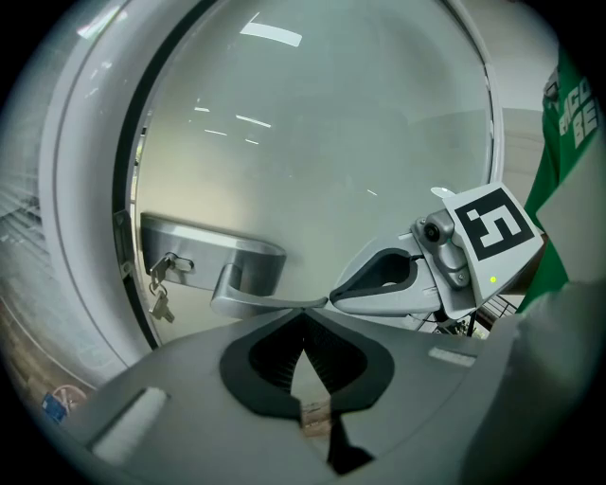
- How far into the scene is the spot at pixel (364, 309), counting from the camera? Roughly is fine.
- 12 cm.
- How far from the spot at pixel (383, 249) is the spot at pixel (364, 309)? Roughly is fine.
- 6 cm.
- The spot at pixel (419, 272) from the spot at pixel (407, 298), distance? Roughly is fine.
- 3 cm.
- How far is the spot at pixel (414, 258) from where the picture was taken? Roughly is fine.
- 12 cm.
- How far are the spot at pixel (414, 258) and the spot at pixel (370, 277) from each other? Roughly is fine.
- 5 cm.
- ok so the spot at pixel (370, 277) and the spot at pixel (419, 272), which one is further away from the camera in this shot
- The spot at pixel (370, 277).
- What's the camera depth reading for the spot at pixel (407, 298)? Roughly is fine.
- 11 cm.
